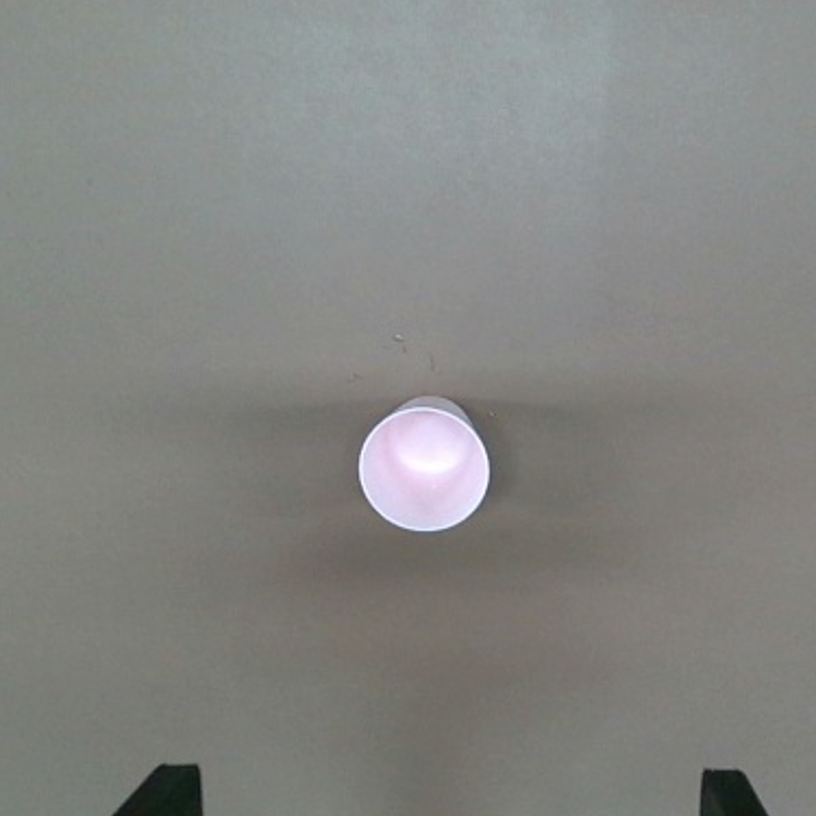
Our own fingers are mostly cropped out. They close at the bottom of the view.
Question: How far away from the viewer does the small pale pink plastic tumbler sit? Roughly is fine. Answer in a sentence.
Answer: The estimated depth of the small pale pink plastic tumbler from the camera is 56 cm.

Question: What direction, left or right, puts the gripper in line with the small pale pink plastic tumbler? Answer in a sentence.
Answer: To center on the small pale pink plastic tumbler, the arm must translate left.

